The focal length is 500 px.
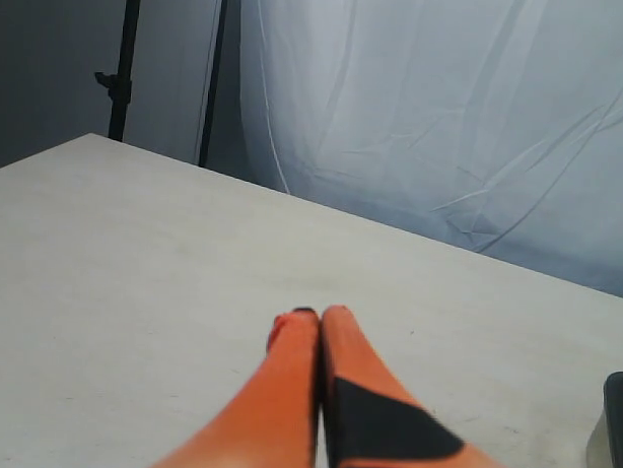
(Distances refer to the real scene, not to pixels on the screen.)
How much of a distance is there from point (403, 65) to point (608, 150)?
11.74 inches

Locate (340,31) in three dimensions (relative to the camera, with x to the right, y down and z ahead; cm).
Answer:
(3.9, -27.4, 66.9)

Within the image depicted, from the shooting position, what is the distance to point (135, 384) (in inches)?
14.19

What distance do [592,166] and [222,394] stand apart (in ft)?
1.924

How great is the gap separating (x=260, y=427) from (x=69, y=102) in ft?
3.552

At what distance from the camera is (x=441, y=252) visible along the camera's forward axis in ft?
2.222

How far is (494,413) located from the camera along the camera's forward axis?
1.393 feet

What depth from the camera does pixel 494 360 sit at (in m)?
0.490

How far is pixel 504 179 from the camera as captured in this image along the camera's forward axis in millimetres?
717

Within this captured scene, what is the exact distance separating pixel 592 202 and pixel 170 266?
57.9 cm

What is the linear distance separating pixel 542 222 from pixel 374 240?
265mm

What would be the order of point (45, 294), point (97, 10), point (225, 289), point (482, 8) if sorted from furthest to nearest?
point (97, 10) → point (482, 8) → point (225, 289) → point (45, 294)

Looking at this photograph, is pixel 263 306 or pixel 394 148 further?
pixel 394 148

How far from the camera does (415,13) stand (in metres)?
0.642

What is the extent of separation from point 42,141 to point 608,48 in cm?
102.8

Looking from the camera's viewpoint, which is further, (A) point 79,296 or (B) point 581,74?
(B) point 581,74

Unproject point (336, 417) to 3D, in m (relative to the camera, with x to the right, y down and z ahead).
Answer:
(0.004, 0.029, 0.080)

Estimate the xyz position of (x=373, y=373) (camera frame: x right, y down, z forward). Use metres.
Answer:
(0.011, 0.024, 0.087)

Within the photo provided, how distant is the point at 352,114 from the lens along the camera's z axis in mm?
714

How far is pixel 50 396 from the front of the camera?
336 mm

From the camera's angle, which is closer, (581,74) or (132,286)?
(132,286)

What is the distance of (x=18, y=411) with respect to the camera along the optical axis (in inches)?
12.59

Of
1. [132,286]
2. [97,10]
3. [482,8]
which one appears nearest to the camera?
[132,286]
